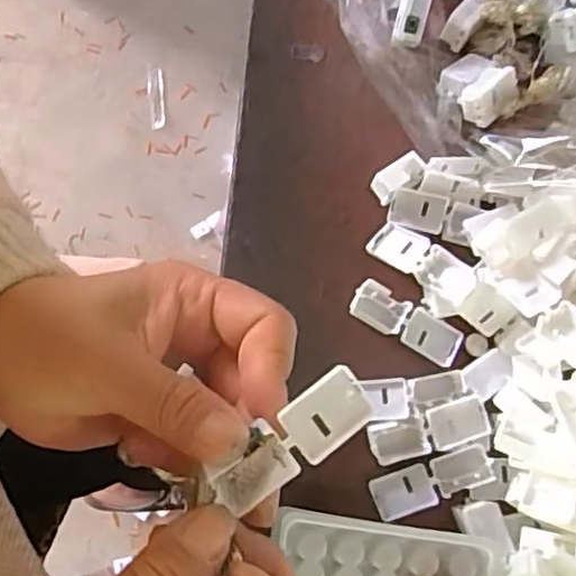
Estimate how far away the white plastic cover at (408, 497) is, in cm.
32.6
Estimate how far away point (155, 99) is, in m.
1.14
